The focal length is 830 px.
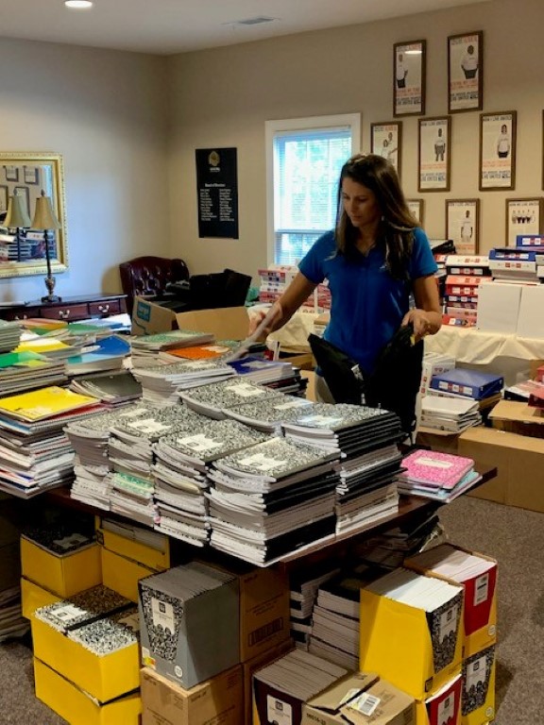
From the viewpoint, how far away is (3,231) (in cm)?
646

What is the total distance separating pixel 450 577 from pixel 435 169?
417cm

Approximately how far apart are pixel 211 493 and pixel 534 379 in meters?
3.20

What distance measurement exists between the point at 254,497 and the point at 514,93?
14.7 ft

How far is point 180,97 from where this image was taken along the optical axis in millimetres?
7438

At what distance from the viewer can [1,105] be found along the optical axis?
634cm

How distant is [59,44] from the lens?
21.8 feet

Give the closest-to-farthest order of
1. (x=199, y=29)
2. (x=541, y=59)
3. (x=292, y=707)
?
(x=292, y=707)
(x=541, y=59)
(x=199, y=29)

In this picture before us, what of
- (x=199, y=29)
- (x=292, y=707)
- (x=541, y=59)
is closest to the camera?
(x=292, y=707)

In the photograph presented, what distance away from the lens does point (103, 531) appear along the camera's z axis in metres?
2.50

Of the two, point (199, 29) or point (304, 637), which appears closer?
point (304, 637)

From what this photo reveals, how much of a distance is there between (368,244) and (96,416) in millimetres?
1018

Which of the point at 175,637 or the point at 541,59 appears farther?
the point at 541,59

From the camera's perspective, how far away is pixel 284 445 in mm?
2021

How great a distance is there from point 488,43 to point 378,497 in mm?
4342

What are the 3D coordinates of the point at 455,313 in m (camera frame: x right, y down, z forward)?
(1.16, -0.31, 5.22)

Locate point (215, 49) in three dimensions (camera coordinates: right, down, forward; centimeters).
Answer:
(-48, -266, 703)

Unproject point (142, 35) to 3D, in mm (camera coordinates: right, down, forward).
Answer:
(-1014, -2556, 6453)

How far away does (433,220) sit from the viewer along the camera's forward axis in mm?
5926

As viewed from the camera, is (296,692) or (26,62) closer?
(296,692)

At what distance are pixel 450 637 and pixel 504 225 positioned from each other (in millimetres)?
4063

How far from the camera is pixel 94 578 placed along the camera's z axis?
8.46 ft

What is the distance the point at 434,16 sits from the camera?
5.66 metres
